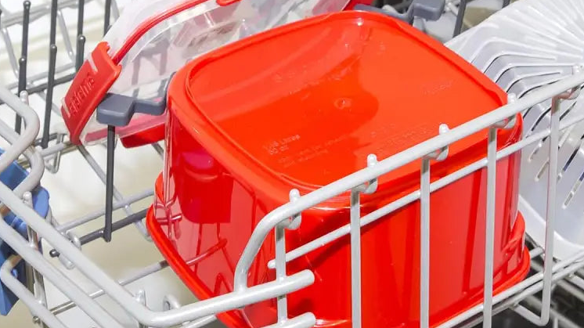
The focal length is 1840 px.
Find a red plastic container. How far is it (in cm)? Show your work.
Location: (319, 143)
Edges: (169, 112), (526, 253)
Apparent span = √((526 − 169)² + (253 − 112)²) = 384 px
True span ≈ 16.8 cm
Distance from the camera = focal length × true span / apparent span = 1840 × 16.8 / 384 = 80.5 cm
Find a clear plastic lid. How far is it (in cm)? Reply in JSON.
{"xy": [215, 16], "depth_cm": 87.0}
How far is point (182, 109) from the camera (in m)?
0.804
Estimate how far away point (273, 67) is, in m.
0.848
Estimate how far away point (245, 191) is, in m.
0.768
